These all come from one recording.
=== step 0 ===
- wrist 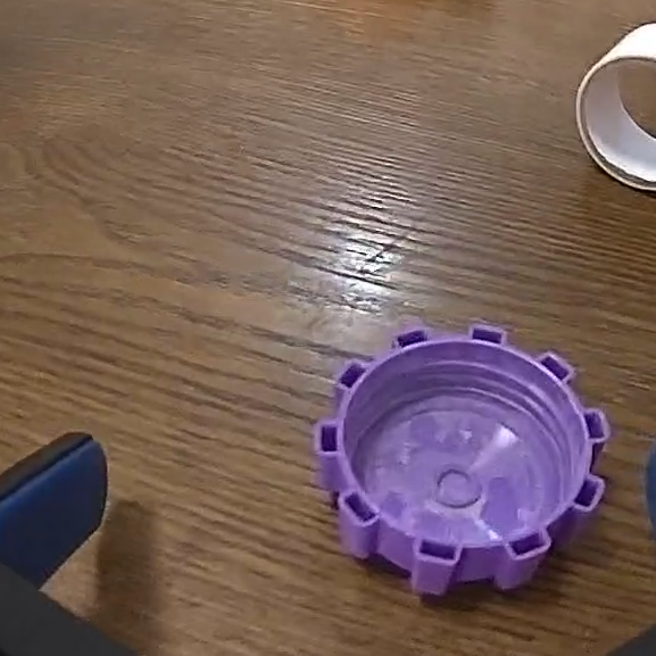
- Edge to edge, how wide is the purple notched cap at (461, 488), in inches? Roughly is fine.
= 2
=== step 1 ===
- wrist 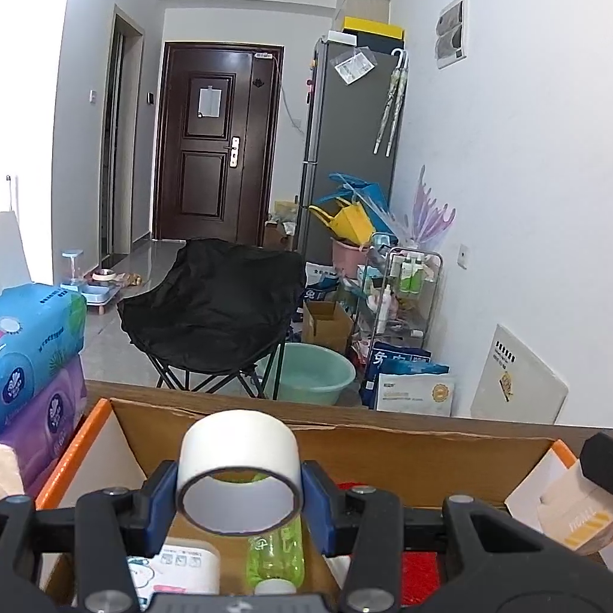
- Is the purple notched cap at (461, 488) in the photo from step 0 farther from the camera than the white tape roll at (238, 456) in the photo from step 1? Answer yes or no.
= Yes.
